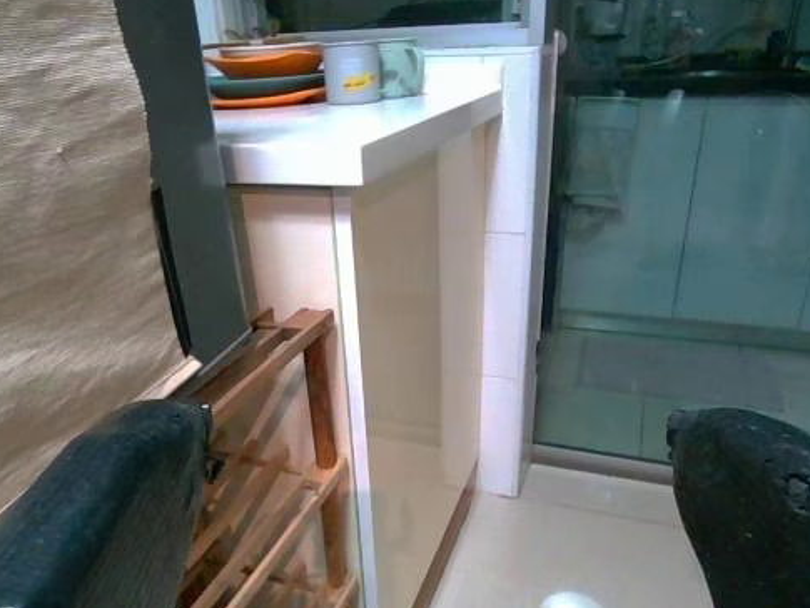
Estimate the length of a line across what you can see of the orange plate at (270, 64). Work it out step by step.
Physical span ≈ 14.0 cm
Endpoints: (220, 68), (321, 60)
Span in pixels = √((321 − 220)² + (68 − 60)²) = 101 px
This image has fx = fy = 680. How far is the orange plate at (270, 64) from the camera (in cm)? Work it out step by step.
Depth = focal length × physical span ÷ span in pixels = 680 × 14.0 ÷ 101 = 94.3 cm
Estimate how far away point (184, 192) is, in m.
0.480
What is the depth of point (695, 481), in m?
0.092
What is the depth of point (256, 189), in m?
0.645
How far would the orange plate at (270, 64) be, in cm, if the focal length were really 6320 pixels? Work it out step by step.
Depth = focal length × physical span ÷ span in pixels = 6320 × 14.0 ÷ 101 = 876.0 cm
